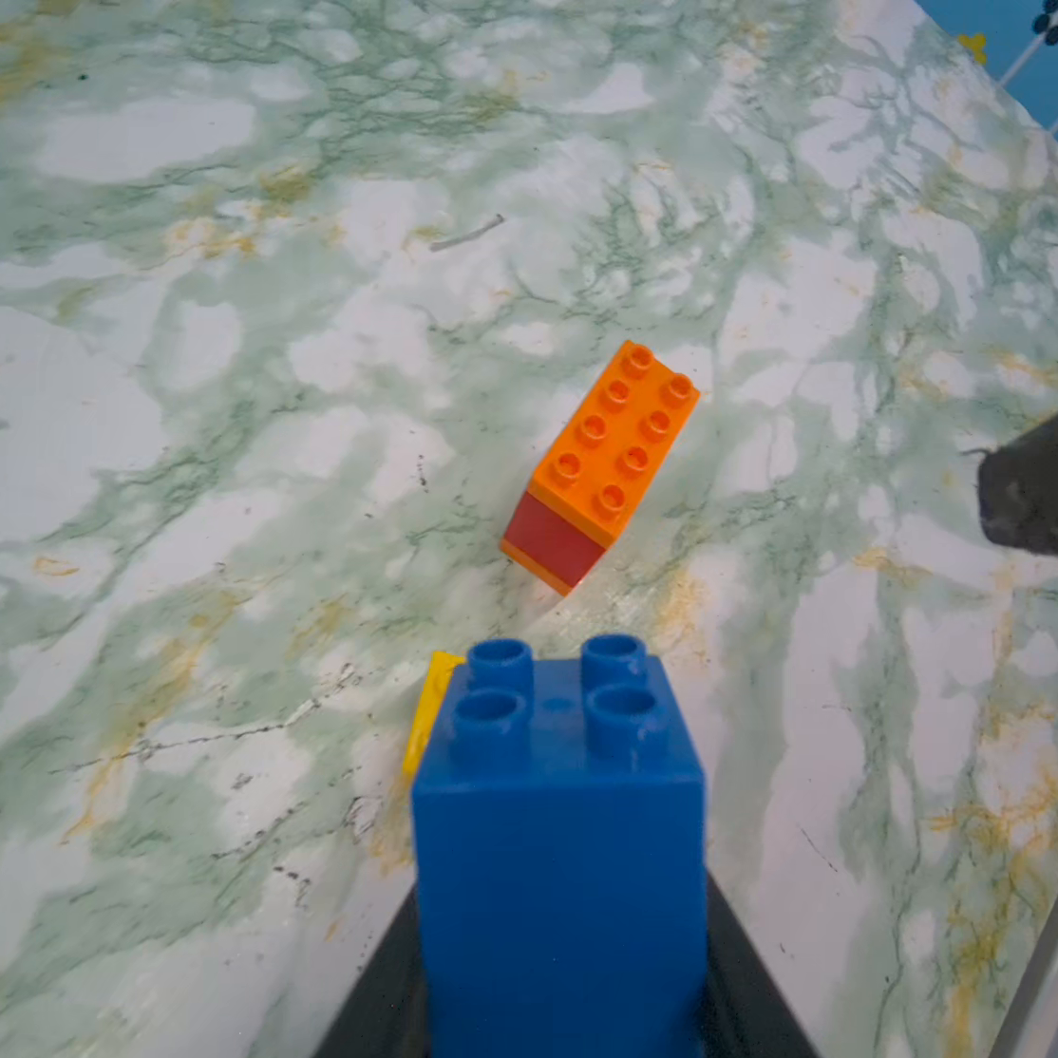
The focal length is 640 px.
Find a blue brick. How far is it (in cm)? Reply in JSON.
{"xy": [557, 781], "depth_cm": 7.0}
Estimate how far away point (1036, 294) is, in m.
0.403
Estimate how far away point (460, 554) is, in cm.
23.5
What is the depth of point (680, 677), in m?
0.243
